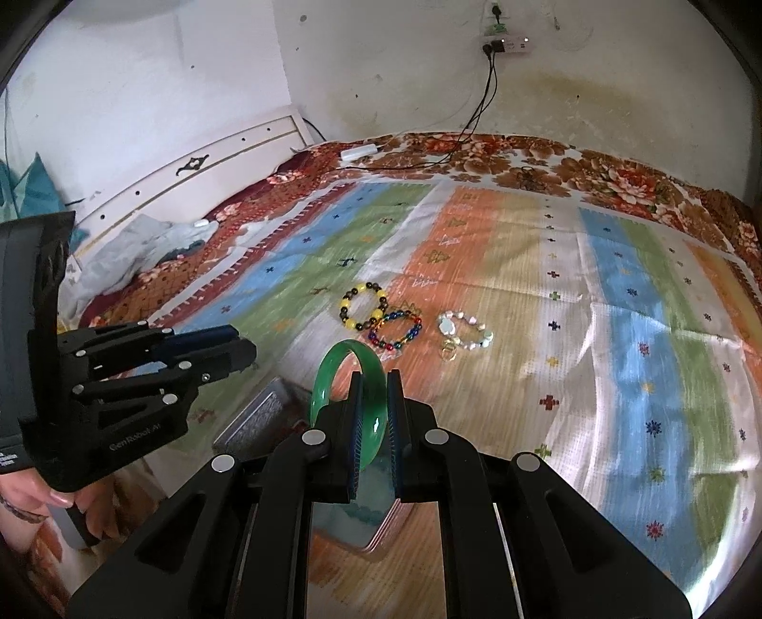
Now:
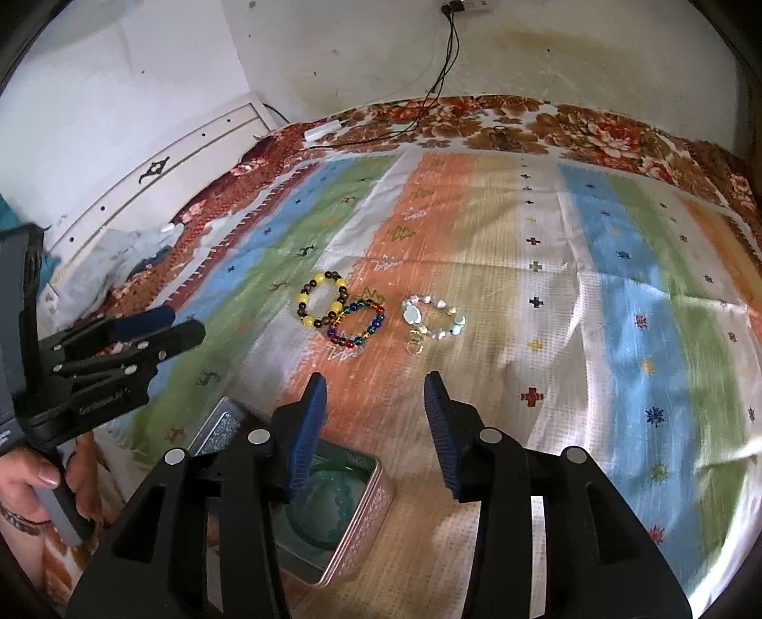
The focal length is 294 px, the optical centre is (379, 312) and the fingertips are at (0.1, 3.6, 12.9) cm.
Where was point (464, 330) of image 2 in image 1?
[492, 344]
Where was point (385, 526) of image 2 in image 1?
[416, 511]
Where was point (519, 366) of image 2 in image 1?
[538, 378]
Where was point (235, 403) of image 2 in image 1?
[283, 384]
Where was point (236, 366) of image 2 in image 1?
[276, 358]
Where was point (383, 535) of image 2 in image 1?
[414, 518]
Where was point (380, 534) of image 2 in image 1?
[411, 518]
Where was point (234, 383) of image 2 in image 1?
[273, 372]
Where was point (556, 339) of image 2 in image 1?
[570, 357]
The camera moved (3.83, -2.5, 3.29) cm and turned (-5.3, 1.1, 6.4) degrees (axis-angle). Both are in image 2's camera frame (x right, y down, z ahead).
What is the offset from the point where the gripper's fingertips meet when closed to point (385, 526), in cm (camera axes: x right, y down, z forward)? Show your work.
Match in image 1: (416, 511)
Lens distortion: too large to triangulate
Depth ≈ 17.2 cm
Right of the camera ≈ 0.4 cm
Down from the camera ≈ 15.7 cm
From the fingertips = (right, down, depth) - fingertips = (0.4, 15.7, 17.2) - (0.1, 3.6, 12.9) = (0.3, 12.1, 4.3) cm
Would closing now pinch that exact spot? no
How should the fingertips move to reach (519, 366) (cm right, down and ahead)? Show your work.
Match in image 1: (538, 378)
Lens distortion: large, but it has little effect on this depth
Without the rotation = (538, 378) rotated by (5.3, -1.1, -6.4) degrees = (533, 332)
Parallax in y = 332 - 366 = -34 px
Pixels from centre = 332 - 312 = 20 px
Depth = (focal length * move down - pixels from centre * move ahead) / parallax = (294 * (-2.5) - 20 * 3.29) / (-34) = (-735 - 65.8) / (-34) = -800.8 / (-34) = 23.6 cm
Right of the camera ≈ 12.4 cm
Down from the camera ≈ 4.8 cm
From the fingertips = (right, down, depth) - fingertips = (12.4, 4.8, 23.6) - (0.1, 3.6, 12.9) = (12.3, 1.2, 10.7) cm
Would closing now pinch that exact spot? no
